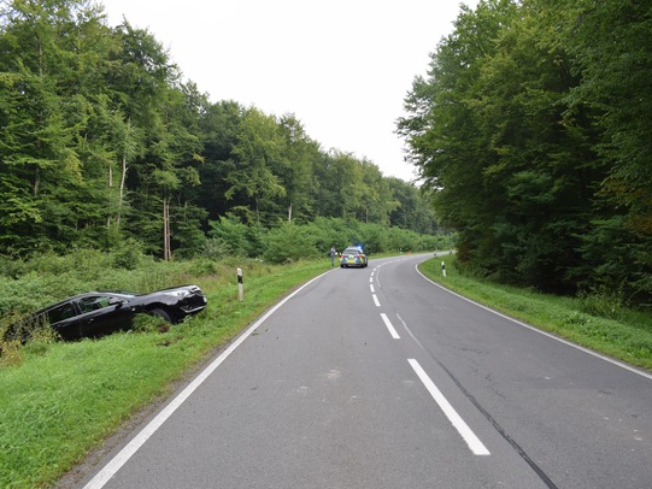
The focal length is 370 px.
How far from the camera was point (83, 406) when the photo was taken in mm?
4095

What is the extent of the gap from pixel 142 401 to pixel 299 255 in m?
30.0

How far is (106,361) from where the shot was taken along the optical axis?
19.0 ft

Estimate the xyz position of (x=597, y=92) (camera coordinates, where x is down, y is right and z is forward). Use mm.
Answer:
(-3935, 7000, 9429)

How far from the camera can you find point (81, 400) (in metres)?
4.21

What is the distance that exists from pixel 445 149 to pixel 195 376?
17.7 m

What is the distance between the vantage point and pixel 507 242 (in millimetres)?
17757

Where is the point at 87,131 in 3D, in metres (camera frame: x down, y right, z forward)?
(-7.89, -16.69, 26.45)

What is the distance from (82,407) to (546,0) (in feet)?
52.6

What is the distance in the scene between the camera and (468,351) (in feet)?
21.7

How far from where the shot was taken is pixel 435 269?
27.9 metres

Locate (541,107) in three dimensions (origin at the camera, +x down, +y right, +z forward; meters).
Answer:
(-5.13, 8.10, 13.76)

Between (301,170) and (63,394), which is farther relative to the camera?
(301,170)

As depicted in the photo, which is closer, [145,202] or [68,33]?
[68,33]

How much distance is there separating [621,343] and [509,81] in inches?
501

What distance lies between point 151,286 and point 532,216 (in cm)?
1739

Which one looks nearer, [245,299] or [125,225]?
[245,299]

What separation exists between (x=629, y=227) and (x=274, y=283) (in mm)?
13091

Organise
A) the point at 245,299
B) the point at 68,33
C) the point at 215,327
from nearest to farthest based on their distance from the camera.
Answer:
the point at 215,327 < the point at 245,299 < the point at 68,33

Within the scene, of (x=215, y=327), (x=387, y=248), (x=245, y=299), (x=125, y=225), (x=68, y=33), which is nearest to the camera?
(x=215, y=327)

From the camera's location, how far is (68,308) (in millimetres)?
8818

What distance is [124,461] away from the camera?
3.17 m

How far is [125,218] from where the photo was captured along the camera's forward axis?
3273 cm
